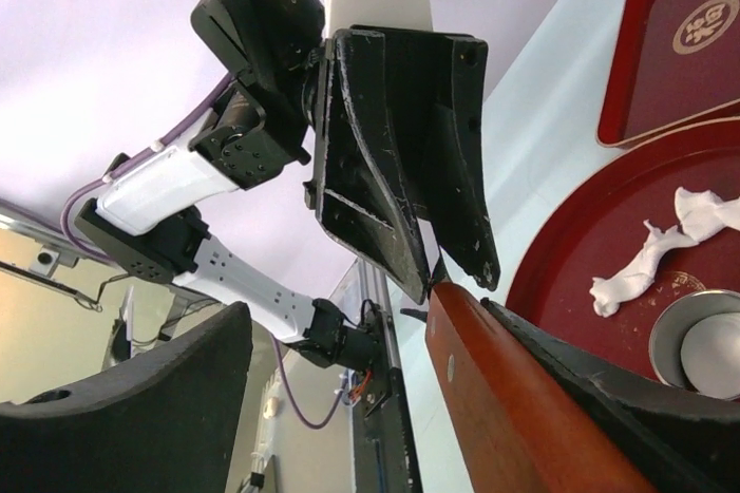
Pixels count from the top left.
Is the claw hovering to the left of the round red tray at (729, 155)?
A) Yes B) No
A
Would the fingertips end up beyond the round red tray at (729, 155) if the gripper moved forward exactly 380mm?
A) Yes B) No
A
